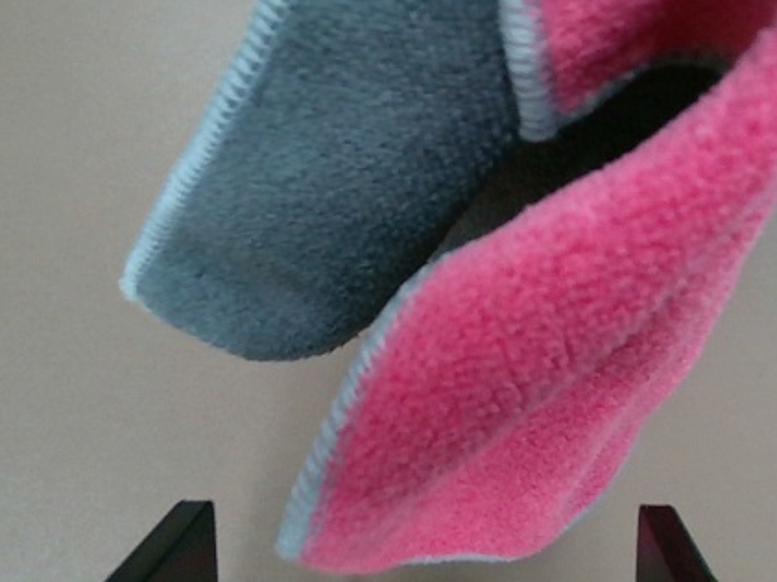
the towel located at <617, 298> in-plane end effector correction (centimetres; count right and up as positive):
[+2.9, +6.2]
